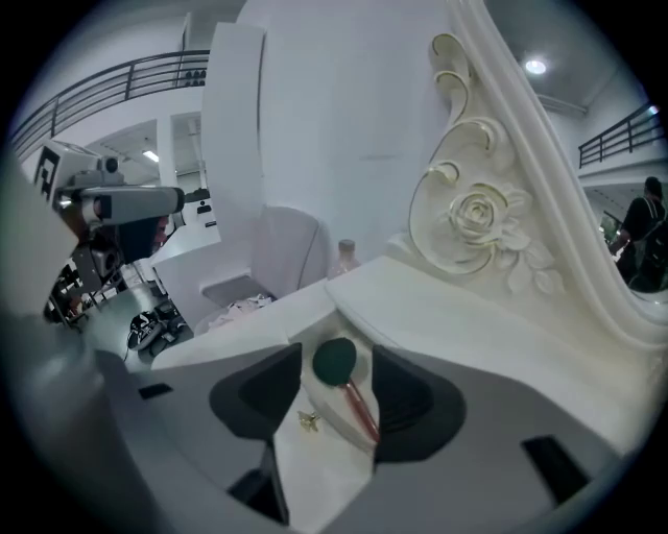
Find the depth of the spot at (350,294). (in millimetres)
About 176 mm
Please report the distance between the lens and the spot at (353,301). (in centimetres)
About 16.6 cm
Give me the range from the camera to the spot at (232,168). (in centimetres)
About 54.9 cm
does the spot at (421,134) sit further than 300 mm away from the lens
No
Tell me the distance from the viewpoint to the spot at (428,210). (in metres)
About 0.175 m
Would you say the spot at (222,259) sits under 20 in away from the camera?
No
